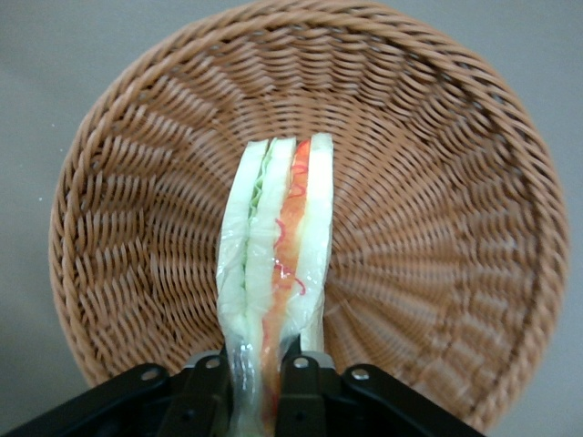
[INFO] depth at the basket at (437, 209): 233 mm
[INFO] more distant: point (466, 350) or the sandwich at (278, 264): Point (466, 350)
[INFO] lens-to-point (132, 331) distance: 235 mm
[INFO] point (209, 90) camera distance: 211 mm
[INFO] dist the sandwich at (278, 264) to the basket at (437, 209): 140 mm
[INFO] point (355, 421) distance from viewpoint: 105 mm
